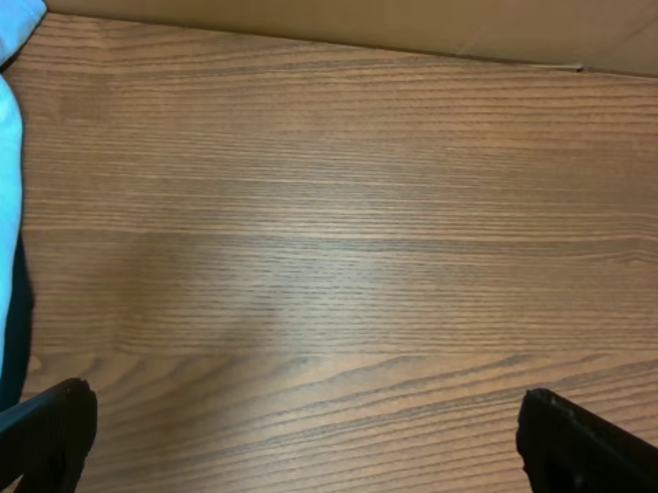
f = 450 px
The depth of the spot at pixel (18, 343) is 11.4in.
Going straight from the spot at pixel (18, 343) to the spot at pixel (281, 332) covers 7.1in.
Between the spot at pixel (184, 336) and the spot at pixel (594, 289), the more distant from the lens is the spot at pixel (594, 289).
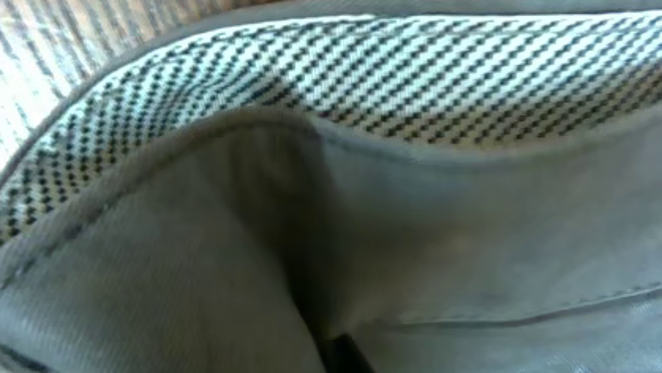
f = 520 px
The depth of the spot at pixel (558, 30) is 3.0in.
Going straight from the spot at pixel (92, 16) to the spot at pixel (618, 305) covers 4.0in.
